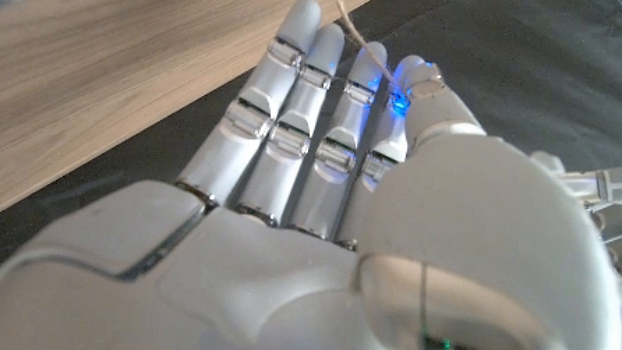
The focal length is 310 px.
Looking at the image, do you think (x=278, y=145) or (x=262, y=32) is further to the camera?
(x=262, y=32)

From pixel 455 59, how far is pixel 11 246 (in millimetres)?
756

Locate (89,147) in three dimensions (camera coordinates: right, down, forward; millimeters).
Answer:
(-270, -32, 390)

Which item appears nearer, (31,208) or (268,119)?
(268,119)

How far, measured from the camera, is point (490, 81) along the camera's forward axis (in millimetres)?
623

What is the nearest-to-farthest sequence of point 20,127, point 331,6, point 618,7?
point 20,127 → point 331,6 → point 618,7

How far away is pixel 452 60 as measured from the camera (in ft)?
2.013

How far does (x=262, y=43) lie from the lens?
0.460 m

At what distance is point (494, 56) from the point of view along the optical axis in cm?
64.5

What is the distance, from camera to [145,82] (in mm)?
355

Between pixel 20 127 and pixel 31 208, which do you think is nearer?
pixel 20 127

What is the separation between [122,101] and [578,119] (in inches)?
33.52

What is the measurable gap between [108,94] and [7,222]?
21.2cm

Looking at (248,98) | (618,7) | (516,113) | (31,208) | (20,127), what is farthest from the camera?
(618,7)

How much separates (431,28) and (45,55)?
63.2 centimetres

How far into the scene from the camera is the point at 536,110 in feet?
2.070

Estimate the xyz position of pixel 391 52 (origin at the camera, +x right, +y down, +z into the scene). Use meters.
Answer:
(0.156, -0.220, 0.582)

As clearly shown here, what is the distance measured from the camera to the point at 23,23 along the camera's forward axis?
0.699 ft

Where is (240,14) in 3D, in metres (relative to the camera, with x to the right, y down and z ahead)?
(-0.083, -0.177, 0.365)

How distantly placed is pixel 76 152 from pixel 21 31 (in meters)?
0.193

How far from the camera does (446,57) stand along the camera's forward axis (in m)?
0.613

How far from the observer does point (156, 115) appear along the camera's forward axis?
430 mm

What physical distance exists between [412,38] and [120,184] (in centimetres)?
56.1
